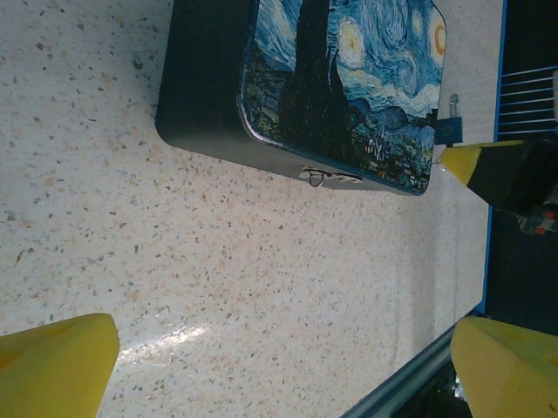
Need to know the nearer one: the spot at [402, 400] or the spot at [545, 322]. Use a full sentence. Of the spot at [402, 400] and the spot at [545, 322], the camera is closer to the spot at [402, 400].
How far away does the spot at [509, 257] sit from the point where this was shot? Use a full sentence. In this image, the depth of the spot at [509, 257] is roughly 65.8 cm.
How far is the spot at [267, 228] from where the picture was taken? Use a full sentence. Seen from the camera, the spot at [267, 228] lies at a depth of 23.6 cm.
